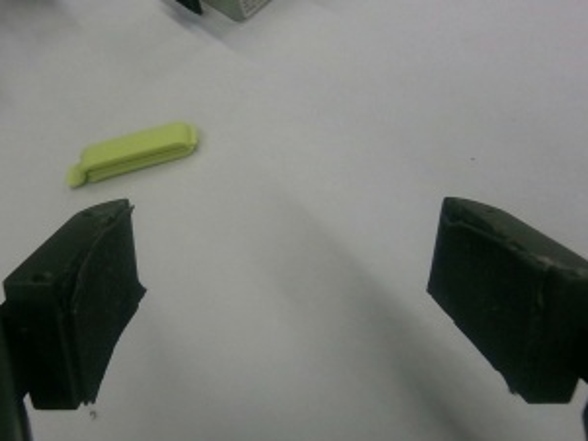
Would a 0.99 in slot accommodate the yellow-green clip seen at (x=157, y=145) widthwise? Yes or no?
yes
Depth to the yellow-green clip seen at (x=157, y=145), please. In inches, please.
about 7.2 in
